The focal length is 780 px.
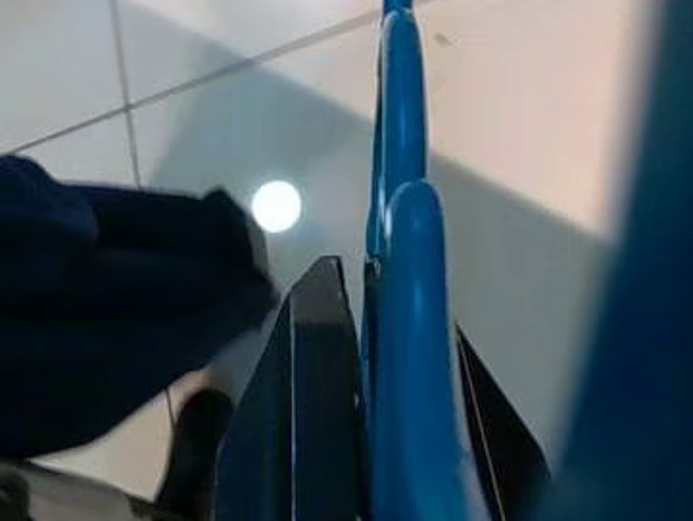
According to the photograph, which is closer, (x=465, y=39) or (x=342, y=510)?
(x=342, y=510)

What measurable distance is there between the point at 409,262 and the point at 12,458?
0.493 m

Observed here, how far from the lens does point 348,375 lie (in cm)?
7.7

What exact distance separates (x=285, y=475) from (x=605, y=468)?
26 millimetres

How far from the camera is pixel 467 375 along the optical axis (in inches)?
3.18

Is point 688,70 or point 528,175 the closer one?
point 688,70

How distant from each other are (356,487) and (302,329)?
20 mm

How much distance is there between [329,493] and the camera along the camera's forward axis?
6.9 cm

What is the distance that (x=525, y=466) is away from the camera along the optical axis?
0.073 m

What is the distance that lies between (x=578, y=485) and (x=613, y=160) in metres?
0.693

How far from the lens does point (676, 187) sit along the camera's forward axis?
0.263 feet

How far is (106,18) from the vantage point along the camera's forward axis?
0.922m

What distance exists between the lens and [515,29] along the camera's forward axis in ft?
2.530

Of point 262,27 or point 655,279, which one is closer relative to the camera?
point 655,279

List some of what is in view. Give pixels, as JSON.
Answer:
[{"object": "blue wire hanger", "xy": [404, 300]}]

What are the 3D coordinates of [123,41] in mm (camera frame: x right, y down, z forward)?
(-270, -265, 907)

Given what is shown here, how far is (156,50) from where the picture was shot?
89.1 centimetres

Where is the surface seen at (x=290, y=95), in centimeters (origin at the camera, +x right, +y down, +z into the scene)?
(-6.0, -17.9, 82.6)
